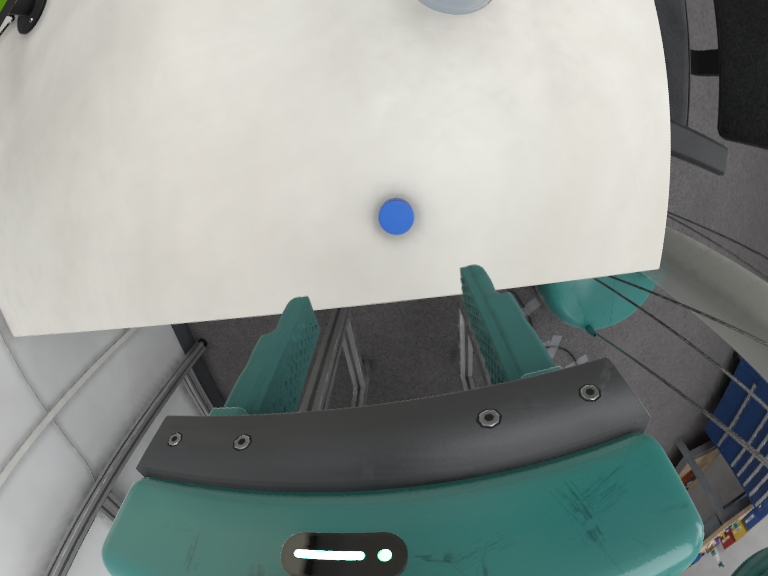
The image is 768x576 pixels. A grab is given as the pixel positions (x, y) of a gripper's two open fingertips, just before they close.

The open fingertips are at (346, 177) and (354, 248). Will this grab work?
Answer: No

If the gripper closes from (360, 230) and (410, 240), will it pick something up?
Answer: No

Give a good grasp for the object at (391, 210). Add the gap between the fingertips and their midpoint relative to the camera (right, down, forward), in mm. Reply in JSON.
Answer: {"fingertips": [[369, 214], [423, 213]], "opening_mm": 54, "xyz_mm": [13, -74, 326]}

